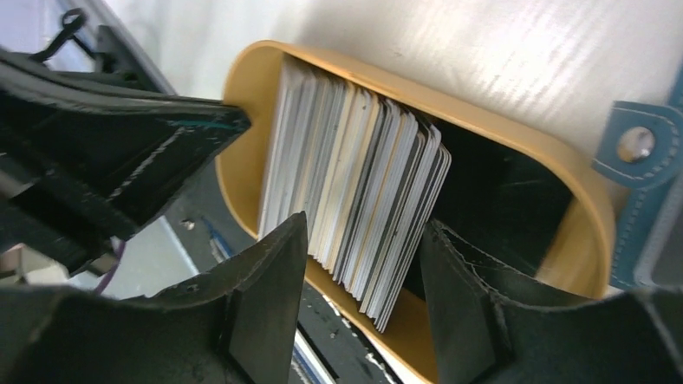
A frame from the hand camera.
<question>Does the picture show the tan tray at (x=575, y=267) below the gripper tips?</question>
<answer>Yep.</answer>
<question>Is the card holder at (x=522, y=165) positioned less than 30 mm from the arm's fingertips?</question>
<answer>Nope.</answer>
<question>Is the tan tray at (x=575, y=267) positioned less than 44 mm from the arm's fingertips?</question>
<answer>Nope.</answer>
